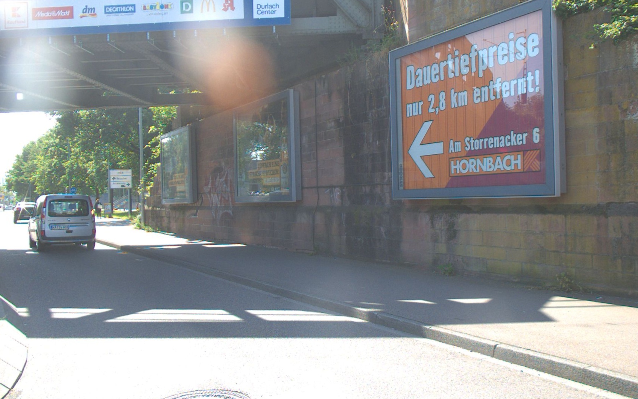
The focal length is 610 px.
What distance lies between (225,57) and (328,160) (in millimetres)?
4712

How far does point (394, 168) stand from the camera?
12.4 meters

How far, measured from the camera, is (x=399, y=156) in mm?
11884

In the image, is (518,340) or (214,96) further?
(214,96)

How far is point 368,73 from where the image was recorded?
13069 mm

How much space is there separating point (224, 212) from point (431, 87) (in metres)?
11.4

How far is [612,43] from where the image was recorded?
821 cm

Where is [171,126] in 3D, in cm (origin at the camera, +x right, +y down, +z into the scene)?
(-633, -299, 2622)

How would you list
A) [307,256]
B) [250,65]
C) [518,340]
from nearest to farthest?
[518,340]
[307,256]
[250,65]

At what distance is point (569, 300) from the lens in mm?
8488

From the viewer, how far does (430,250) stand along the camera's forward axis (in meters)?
11.5

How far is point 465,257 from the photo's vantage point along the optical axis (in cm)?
1070

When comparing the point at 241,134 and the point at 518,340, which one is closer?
the point at 518,340

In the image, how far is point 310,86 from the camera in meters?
18.6

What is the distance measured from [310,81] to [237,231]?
5.24 meters

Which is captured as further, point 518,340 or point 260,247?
point 260,247

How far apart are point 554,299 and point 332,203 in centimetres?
708

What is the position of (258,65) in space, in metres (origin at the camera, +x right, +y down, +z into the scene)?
(-1.83, -3.84, 18.34)

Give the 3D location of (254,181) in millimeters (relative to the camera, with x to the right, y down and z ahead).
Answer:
(-1913, -495, 18111)

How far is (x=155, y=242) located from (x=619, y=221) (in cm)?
1908

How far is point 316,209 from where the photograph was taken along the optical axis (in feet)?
50.9

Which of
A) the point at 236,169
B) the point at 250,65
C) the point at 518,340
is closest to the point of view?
the point at 518,340

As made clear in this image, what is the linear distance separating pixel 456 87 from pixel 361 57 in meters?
3.77
